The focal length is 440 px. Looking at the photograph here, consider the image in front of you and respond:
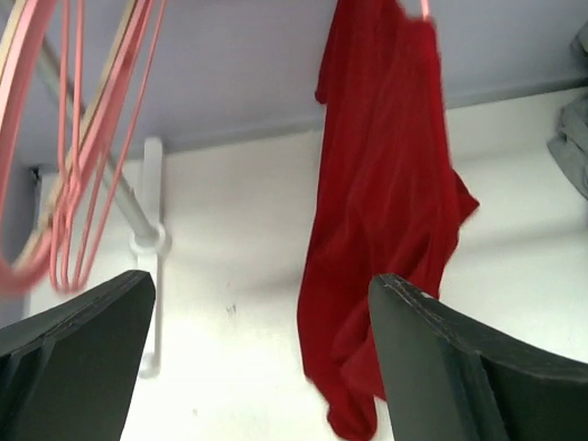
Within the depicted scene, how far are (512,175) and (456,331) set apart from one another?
0.690 metres

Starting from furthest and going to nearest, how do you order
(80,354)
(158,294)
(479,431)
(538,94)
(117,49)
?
(538,94) → (158,294) → (117,49) → (80,354) → (479,431)

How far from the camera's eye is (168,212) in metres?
0.680

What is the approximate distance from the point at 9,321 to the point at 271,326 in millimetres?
377

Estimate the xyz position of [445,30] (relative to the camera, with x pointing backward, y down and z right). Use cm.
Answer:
(-67.3, -28.7, 22.8)

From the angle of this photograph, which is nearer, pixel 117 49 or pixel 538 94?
pixel 117 49

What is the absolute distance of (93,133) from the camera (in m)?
0.329

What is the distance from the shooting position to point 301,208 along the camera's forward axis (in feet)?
2.226

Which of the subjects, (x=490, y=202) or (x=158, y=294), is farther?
(x=490, y=202)

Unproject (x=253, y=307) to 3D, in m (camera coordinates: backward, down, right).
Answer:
(-0.600, 0.120, -0.056)

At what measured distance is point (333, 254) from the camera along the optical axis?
53.4cm

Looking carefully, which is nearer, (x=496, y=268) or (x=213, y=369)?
(x=213, y=369)

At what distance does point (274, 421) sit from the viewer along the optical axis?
1.726 ft

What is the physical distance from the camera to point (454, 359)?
0.083 meters

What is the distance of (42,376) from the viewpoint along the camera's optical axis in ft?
0.255

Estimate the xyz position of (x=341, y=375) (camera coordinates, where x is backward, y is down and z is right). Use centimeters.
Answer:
(-53.4, 19.0, 5.7)

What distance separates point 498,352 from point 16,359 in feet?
0.276

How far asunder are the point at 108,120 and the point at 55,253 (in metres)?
0.120

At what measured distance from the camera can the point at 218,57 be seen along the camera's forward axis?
630 millimetres

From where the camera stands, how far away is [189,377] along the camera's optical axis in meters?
0.554

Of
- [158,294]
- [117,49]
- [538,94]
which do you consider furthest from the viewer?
[538,94]

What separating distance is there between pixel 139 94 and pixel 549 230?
2.061ft

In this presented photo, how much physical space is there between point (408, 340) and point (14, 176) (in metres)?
0.752
